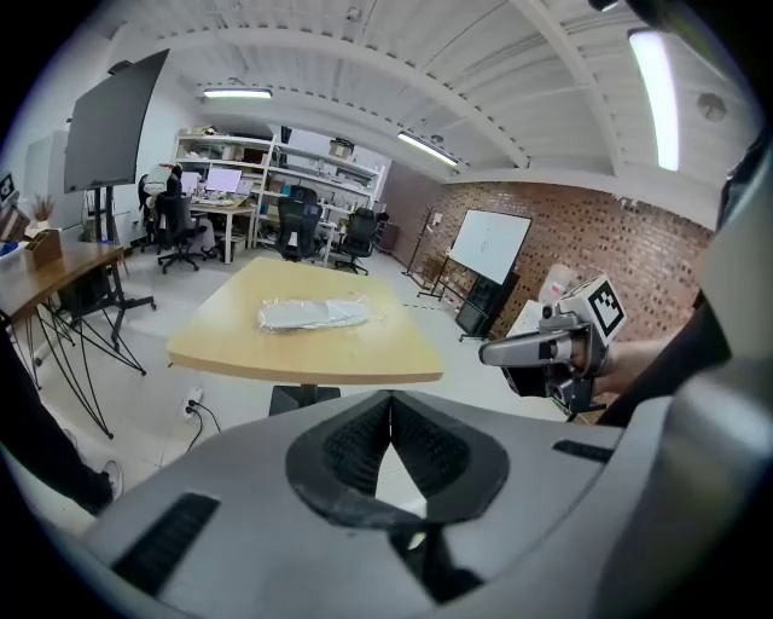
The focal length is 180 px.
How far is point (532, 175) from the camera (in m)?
1.928
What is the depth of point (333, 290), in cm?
61.9
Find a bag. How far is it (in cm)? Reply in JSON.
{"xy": [312, 316], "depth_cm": 40.1}
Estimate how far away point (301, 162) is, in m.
4.259
